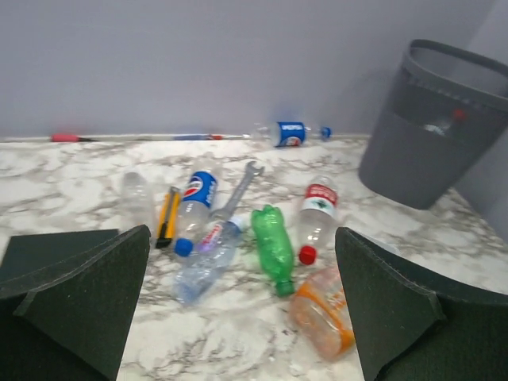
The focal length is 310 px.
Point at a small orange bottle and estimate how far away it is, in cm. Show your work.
Position in the image: (318, 309)
Edge pixels: (310, 276), (329, 359)
Apparent span = sqrt((329 - 310)**2 + (359 - 276)**2) = 85 px
Physical span ~ 12.1 cm
Distance from the camera = focal length * physical span / apparent span = 310 * 12.1 / 85 = 44.1 cm
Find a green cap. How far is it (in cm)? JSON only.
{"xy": [284, 289], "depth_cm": 50.3}
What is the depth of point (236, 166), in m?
0.736
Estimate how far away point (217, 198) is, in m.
0.653
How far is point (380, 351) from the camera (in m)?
0.097
